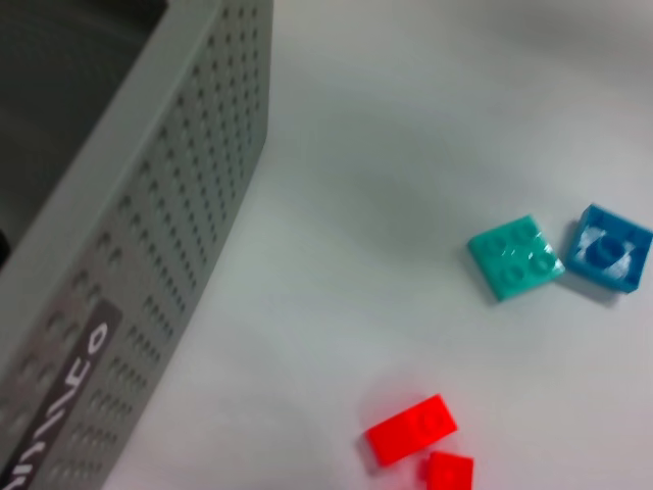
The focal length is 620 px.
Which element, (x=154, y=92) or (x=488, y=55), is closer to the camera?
(x=154, y=92)

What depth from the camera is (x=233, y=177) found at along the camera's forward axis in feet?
0.786

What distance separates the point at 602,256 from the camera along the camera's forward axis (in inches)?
11.19

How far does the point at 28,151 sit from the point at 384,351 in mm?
187

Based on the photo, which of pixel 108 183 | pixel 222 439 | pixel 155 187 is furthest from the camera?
pixel 222 439

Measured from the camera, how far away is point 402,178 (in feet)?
0.995

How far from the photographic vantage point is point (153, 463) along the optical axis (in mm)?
247

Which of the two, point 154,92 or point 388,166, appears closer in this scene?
point 154,92

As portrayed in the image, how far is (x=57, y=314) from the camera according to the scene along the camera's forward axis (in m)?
0.133

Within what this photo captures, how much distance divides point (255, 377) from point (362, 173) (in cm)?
11.1

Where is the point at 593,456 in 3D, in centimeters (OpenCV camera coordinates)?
(11.4, 8.6, 26.1)

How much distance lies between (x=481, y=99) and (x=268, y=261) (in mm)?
141

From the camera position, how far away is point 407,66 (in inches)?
12.91

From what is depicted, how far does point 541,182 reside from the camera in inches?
12.12

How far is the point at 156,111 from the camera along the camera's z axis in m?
0.126

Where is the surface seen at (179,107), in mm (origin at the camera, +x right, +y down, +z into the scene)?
(-36, -36, 158)

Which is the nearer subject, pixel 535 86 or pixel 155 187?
pixel 155 187

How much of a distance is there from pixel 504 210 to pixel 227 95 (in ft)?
0.529

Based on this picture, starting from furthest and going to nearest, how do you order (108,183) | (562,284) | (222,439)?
(562,284) → (222,439) → (108,183)

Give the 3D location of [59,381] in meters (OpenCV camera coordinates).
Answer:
(-0.062, 0.031, 0.149)

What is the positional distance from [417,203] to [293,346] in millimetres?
92

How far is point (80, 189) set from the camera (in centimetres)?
11.8

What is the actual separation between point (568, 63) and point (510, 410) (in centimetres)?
19.0
